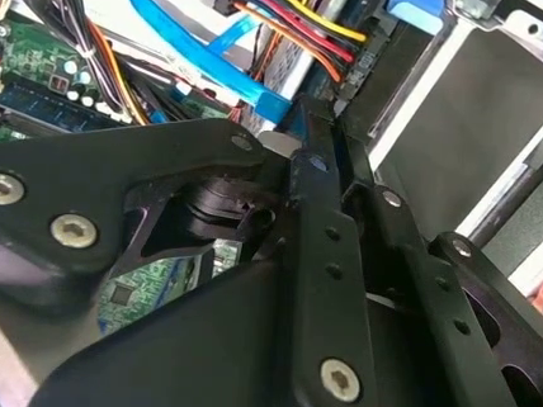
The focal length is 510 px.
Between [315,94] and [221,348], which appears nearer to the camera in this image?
[221,348]

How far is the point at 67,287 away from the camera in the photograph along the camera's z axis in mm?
67

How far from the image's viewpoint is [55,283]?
66mm

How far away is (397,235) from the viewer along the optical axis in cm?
11.2

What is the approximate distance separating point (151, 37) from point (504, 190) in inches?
9.10

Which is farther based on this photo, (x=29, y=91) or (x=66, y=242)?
(x=29, y=91)

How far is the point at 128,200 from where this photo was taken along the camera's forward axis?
3.26 inches

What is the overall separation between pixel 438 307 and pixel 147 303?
36.4cm

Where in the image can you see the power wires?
(293, 0)

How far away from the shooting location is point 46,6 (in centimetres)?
22.0

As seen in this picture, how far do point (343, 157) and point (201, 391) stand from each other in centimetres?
8.9

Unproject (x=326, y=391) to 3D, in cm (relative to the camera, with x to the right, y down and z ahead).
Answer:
(0.7, 2.2, 6.2)

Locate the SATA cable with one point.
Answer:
(174,36)

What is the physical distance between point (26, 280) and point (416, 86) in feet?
0.447

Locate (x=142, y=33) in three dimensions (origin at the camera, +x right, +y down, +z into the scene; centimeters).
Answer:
(-8.0, -10.6, 30.9)

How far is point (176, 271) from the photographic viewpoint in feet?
1.262

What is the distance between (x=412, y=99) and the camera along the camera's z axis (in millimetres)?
167

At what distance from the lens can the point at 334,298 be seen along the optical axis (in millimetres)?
77
